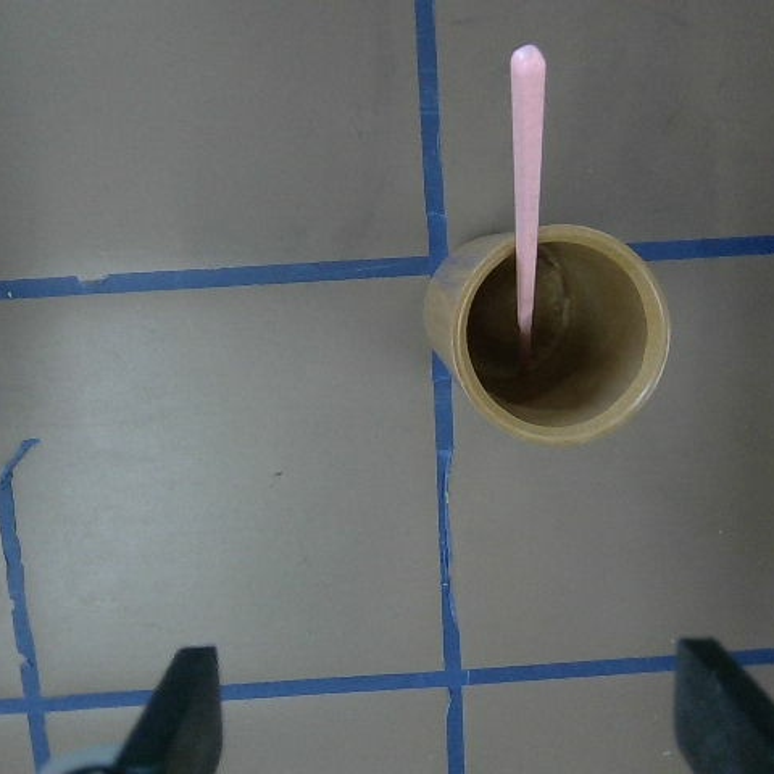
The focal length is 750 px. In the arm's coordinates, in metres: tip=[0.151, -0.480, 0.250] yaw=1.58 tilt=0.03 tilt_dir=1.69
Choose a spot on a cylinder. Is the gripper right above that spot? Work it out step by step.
Cylinder: pixel (553, 332)
Going straight down, the gripper lands at: (398, 442)
Error right in the picture: about 0.082 m
Error up in the picture: about 0.058 m
Picture right, in the arm's axes = (cos(yaw), sin(yaw)) = (cos(1.58), sin(1.58)) = (-0.009, 1.000)
Picture up, in the arm's axes = (-sin(yaw), cos(yaw)) = (-1.000, -0.009)
Move = error right * picture right + error up * picture up = 0.082 * (-0.009, 1.000) + 0.058 * (-1.000, -0.009) = (-0.059, 0.081) m
Goal = tip + move = (0.151, -0.480) + (-0.059, 0.081) = (0.092, -0.399) m
Length of the move = sqrt((-0.059)^2 + 0.081^2) = 0.100 m
Lined up (within 0.02 m)? 0.100 >= 0.02, so no
